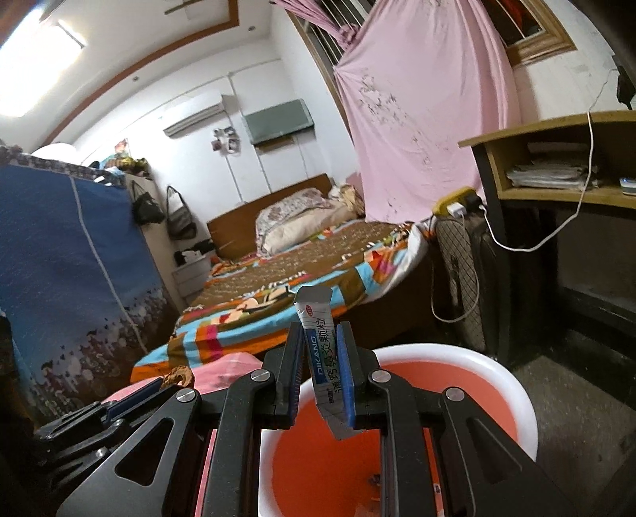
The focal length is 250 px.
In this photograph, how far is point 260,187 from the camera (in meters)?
2.576

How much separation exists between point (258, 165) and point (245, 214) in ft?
1.921

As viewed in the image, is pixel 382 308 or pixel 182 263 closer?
pixel 382 308

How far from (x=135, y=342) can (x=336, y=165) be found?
2.372 meters

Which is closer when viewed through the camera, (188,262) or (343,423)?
(343,423)

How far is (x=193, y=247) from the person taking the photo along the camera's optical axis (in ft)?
7.874

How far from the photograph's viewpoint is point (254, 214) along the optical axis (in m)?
2.516

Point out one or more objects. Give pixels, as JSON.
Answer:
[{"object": "blue fabric wardrobe", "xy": [72, 259]}]

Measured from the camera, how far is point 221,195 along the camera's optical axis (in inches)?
98.76

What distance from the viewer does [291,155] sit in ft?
8.423

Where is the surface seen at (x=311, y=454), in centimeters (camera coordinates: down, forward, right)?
(23.3, 23.8, -0.5)

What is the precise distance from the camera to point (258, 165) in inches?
99.44

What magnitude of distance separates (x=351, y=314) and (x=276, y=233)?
1530 millimetres

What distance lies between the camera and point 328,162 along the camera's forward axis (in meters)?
2.586

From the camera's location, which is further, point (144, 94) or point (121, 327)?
point (144, 94)

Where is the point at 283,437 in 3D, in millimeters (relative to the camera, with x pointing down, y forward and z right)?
(192, 224, -36)

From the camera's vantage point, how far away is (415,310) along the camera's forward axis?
755 mm

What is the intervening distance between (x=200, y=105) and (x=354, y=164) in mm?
1882
